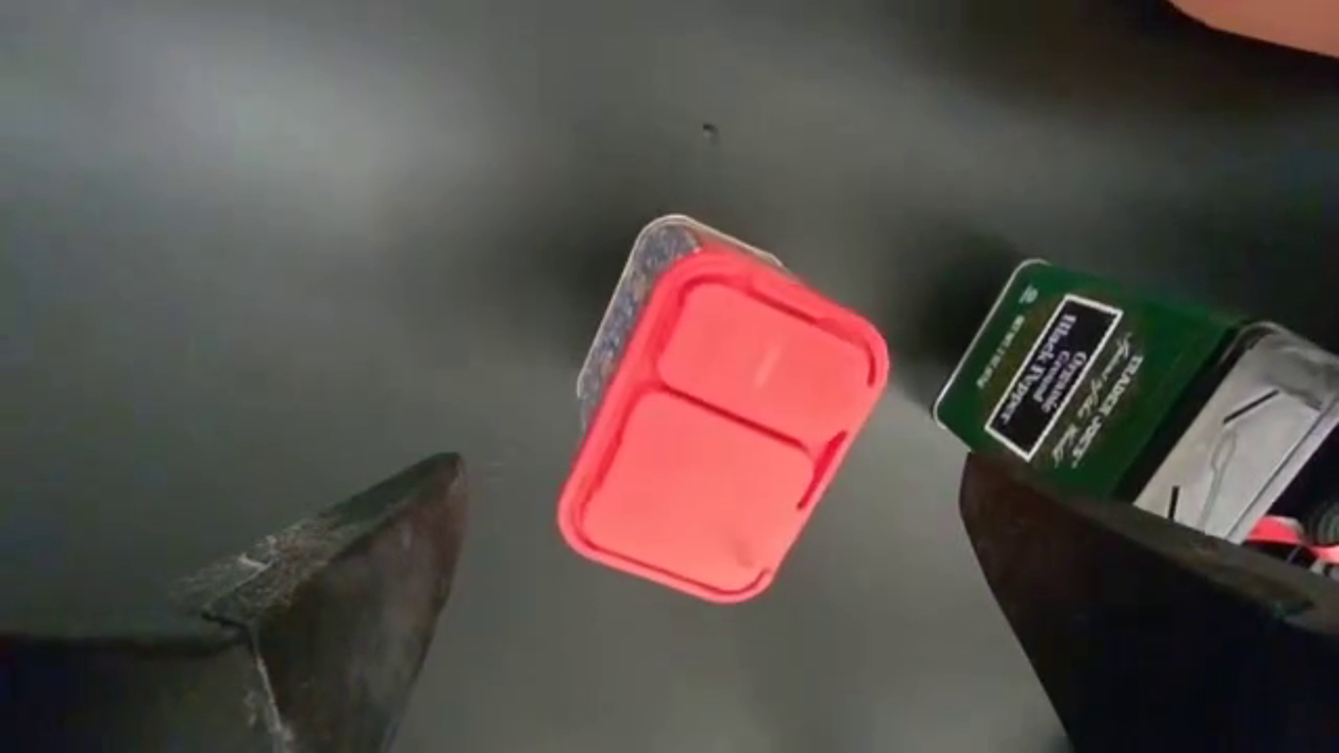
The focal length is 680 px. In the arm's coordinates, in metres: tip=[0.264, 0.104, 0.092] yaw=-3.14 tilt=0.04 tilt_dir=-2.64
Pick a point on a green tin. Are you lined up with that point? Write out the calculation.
Green tin: at (1078, 375)
Where the gripper would land: (720, 449)
Offset right in the picture ~ 0.093 m
Offset up in the picture ~ -0.002 m
Picture right, in the arm's axes = (cos(yaw), sin(yaw)) = (cos(-3.14), sin(-3.14)) = (-1.000, -0.002)
Picture up, in the arm's axes = (-sin(yaw), cos(yaw)) = (0.002, -1.000)
Move = offset right * picture right + offset up * picture up = 0.093 * (-1.000, -0.002) + (-0.002) * (0.002, -1.000) = (-0.093, 0.002) m
New position = tip + move = (0.264, 0.104) + (-0.093, 0.002) = (0.171, 0.106) m
Distance to move = sqrt((-0.093)**2 + 0.002**2) = 0.093 m
Lined up (within 0.02 m)? 0.093 >= 0.02, so no
